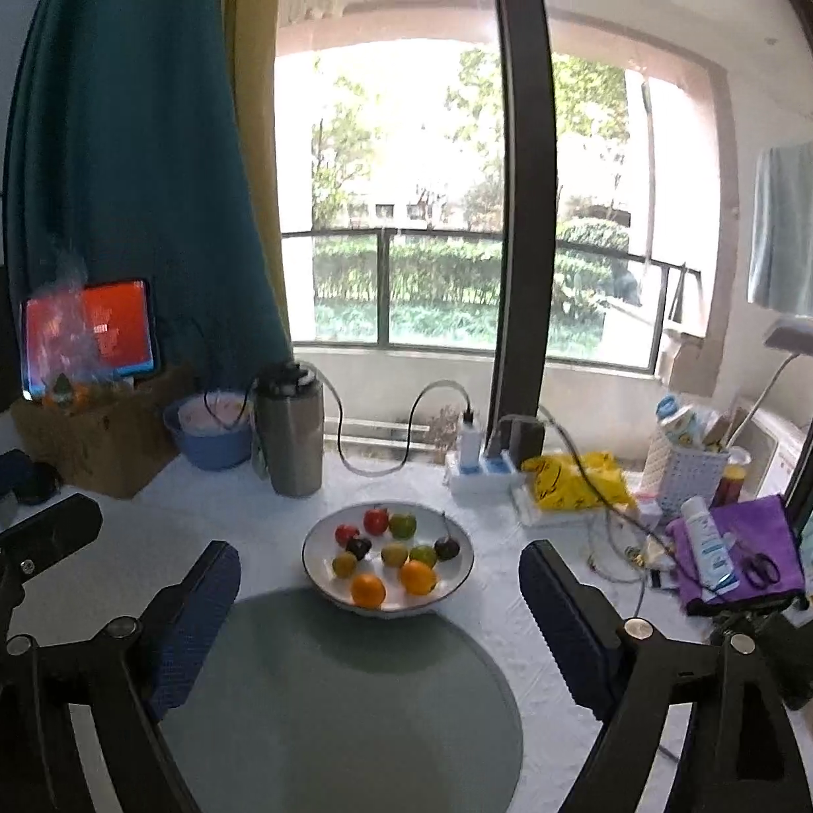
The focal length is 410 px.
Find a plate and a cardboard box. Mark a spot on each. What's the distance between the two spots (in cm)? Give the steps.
Plate: pixel (320, 547), depth ≈ 42.5 cm
Cardboard box: pixel (111, 449), depth ≈ 45.7 cm
Gap across the image ≈ 31.0 cm
Depth gap = 45.7 - 42.5 = 3.2 cm
Distance = √(gap across the image² + depth gap²) = √(31.0² + 3.2²) = 31.2 cm
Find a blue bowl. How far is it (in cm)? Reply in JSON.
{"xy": [217, 451], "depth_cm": 55.8}
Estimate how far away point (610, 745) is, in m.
0.045
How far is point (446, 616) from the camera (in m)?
0.359
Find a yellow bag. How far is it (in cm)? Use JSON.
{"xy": [558, 488], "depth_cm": 46.0}
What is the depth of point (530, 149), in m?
0.455
